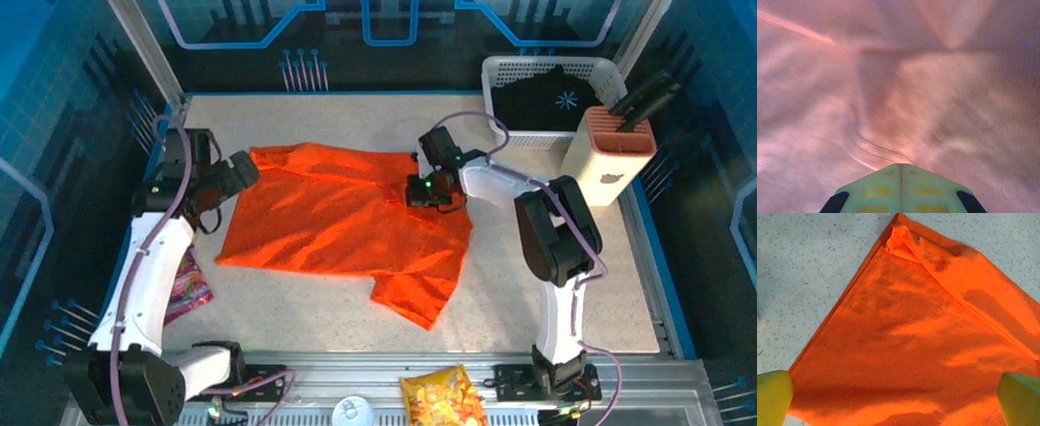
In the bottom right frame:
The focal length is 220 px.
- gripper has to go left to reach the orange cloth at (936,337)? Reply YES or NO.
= NO.
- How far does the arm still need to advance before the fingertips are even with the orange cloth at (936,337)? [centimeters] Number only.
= 20.5
